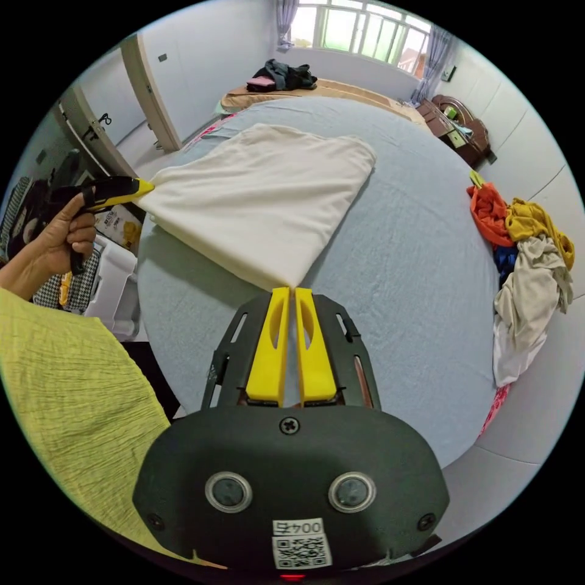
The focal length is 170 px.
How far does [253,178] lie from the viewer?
0.304m

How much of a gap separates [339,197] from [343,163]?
143mm

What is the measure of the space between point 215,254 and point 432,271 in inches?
16.99

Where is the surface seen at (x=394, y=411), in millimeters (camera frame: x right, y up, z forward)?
(191, -215, 246)

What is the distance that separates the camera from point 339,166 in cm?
34.2

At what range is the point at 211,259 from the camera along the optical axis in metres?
0.274

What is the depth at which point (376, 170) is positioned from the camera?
355 mm

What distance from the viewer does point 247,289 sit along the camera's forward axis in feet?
0.930

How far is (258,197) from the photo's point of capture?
0.285 metres

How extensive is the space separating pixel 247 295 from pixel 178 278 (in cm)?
14.3

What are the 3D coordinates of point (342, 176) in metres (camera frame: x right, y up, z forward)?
(0.114, 0.285, 0.333)

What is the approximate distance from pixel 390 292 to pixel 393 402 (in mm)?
209

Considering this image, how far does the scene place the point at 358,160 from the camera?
355mm

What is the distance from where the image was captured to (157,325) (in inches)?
10.32

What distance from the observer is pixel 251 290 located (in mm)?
283

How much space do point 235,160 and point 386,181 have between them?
38.5 centimetres

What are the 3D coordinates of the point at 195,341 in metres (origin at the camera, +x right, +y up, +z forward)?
(-0.172, -0.076, 0.263)

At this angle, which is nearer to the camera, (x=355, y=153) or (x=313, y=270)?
(x=313, y=270)

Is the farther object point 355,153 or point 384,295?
point 355,153

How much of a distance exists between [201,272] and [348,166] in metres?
0.429

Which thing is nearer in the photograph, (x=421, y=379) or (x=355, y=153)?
(x=421, y=379)
